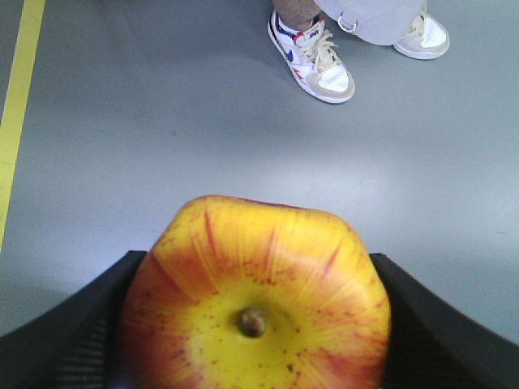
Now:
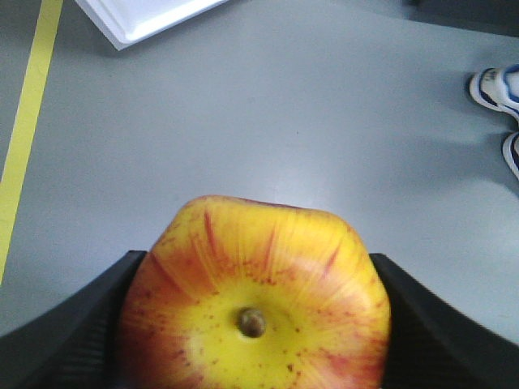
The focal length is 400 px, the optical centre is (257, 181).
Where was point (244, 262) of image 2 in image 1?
moved
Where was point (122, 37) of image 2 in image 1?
out of view
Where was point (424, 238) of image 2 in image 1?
[416, 162]
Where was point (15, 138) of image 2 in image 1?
[15, 81]
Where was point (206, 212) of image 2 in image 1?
moved
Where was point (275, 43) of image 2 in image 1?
out of view
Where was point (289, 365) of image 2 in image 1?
moved
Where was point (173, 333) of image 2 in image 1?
moved
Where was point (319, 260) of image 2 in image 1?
moved
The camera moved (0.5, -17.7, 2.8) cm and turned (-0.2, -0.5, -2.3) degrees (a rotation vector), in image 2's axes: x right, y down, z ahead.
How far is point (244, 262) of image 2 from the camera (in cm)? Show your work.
Match in image 1: it moved, so can't triangulate
Estimated depth ~ 9.6 cm
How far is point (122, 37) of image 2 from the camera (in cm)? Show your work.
Match in image 1: out of view, so can't triangulate
Estimated depth ~ 91.5 cm
